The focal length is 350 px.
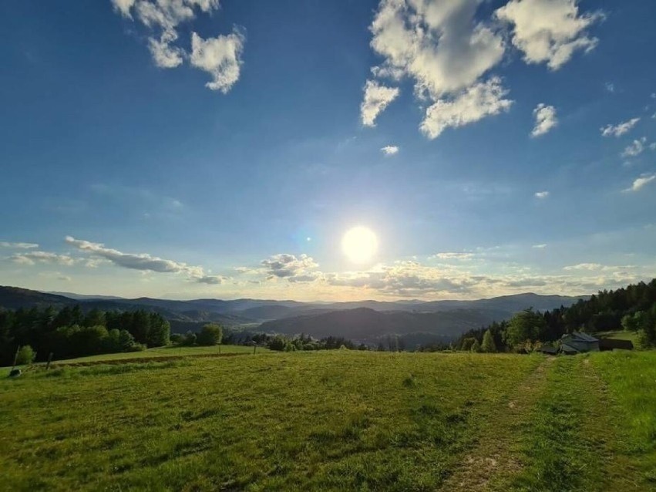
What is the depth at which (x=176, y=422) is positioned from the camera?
723 inches

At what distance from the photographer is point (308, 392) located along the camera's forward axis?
79.9 ft

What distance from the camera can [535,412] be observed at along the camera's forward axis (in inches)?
725

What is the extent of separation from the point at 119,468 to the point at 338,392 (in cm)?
1395

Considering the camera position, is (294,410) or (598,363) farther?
(598,363)

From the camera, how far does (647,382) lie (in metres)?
21.2

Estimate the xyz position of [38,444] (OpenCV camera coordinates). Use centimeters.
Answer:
(-1385, 957, 1658)

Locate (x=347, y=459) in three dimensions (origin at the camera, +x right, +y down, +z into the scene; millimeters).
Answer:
(715, 8023, 12890)

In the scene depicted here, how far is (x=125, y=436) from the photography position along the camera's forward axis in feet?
54.7

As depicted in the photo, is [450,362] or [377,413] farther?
[450,362]

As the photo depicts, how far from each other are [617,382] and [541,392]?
523 centimetres

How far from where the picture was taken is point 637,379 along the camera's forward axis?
74.1 ft

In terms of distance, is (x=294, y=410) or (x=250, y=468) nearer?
(x=250, y=468)

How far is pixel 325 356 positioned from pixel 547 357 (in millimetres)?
33891

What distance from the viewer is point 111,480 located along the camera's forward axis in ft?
40.1

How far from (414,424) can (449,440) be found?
2.08 m

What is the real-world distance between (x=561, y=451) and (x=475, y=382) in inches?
586

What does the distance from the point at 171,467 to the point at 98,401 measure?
1657 centimetres

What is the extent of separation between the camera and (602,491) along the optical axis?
33.4 feet

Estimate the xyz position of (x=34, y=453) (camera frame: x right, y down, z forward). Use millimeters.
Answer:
(-12982, 9240, 15296)

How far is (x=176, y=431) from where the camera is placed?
55.6 ft

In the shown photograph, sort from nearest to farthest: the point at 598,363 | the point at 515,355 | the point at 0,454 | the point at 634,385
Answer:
1. the point at 0,454
2. the point at 634,385
3. the point at 598,363
4. the point at 515,355

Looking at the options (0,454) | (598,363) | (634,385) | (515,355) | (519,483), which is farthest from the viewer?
(515,355)
